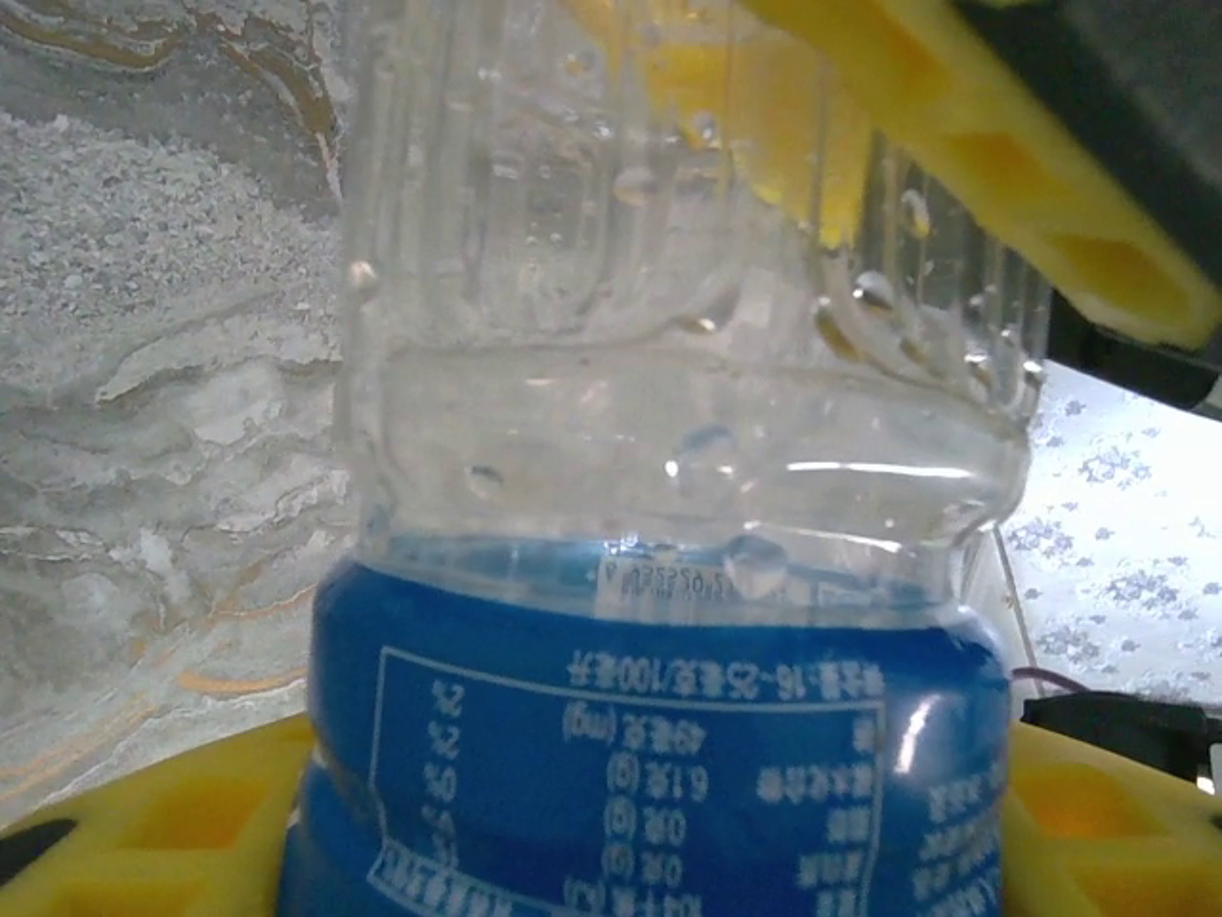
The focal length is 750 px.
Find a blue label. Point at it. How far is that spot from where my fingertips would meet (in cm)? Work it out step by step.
Where the fingertips would meet: pixel (630, 741), depth ≈ 9.3 cm
Blue label: pixel (524, 763), depth ≈ 5.5 cm
Forward = object depth − fingertip depth = 5.5 − 9.3 = -3.8 cm
Right of the fingertips ≈ -0.8 cm
Down from the fingertips ≈ -1.3 cm
Total distance = √(forward² + right² + down²) = √((-3.8)² + (-0.8)² + (-1.3)²) = 4.1 cm
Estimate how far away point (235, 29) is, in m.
0.181
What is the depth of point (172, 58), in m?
0.169
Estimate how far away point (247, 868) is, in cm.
6.7
